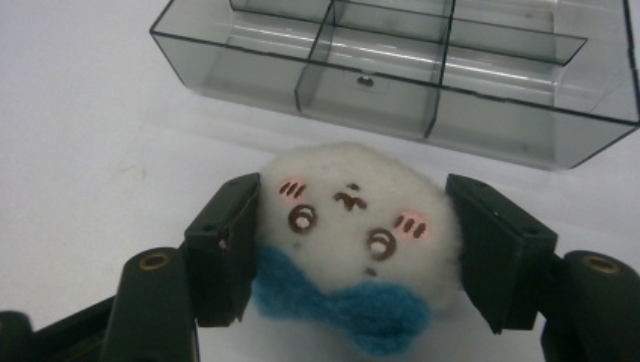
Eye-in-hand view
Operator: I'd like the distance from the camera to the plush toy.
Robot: Its depth is about 72 mm.
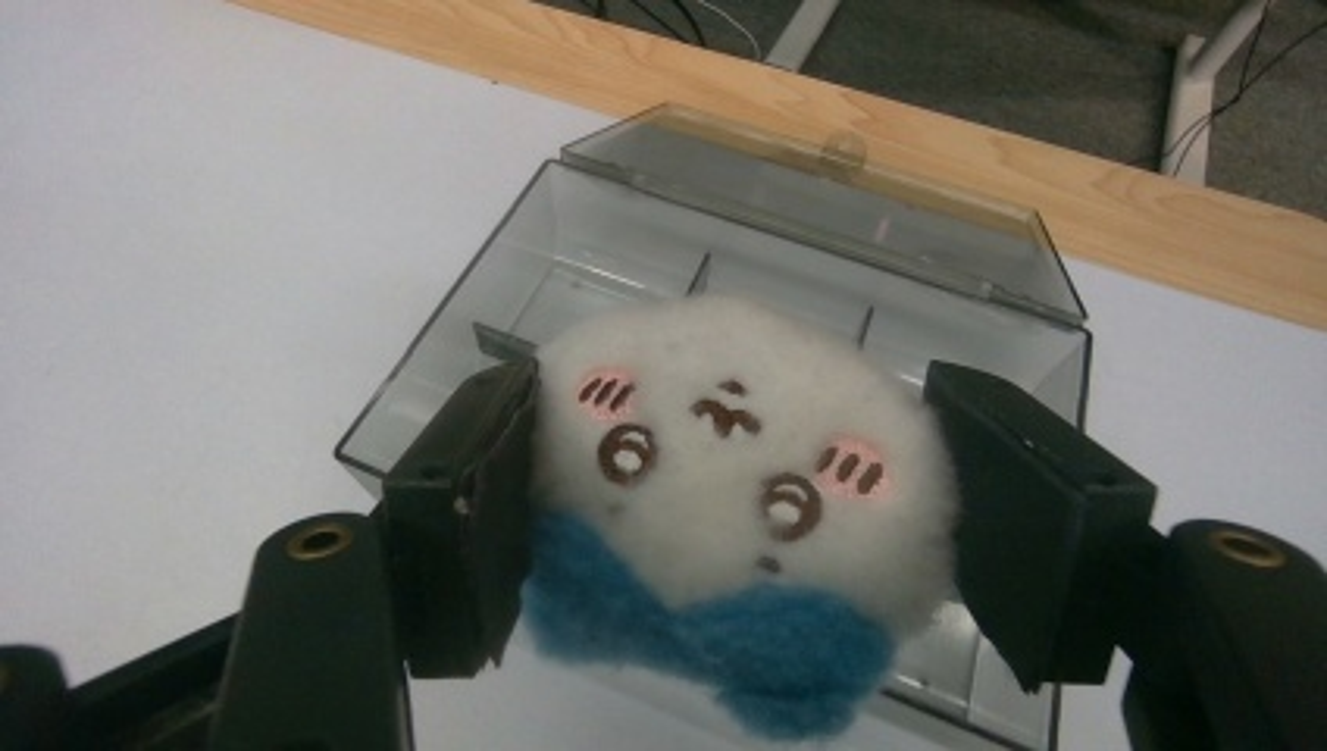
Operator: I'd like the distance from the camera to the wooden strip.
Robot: Its depth is about 314 mm.
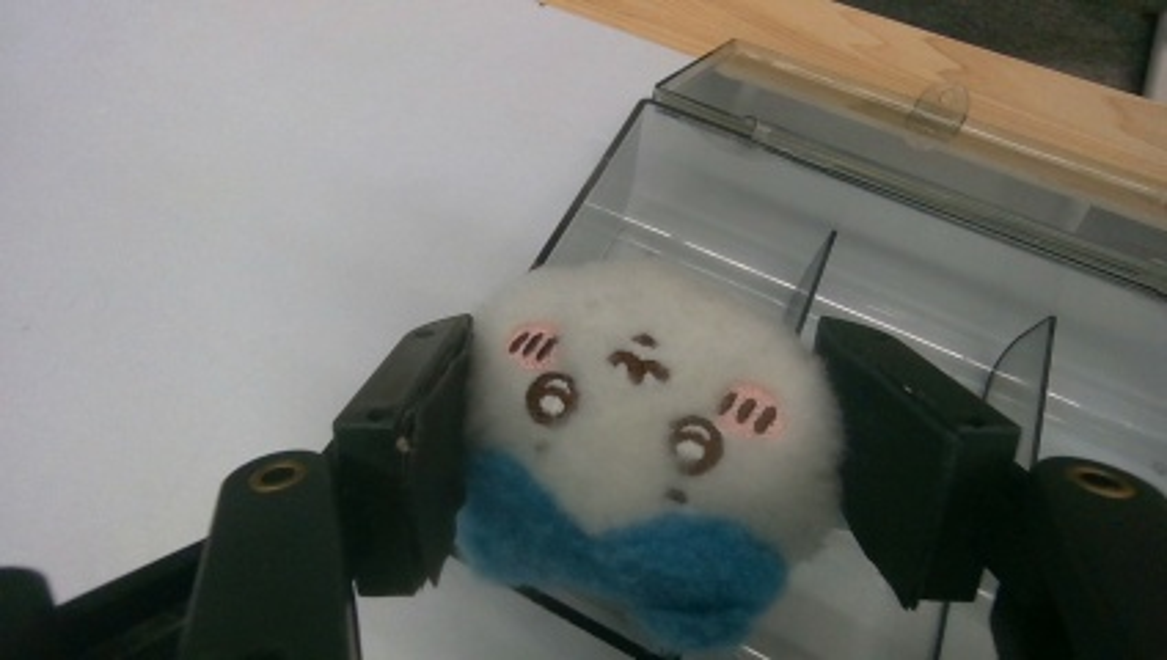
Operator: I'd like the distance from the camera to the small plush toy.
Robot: Its depth is about 71 mm.
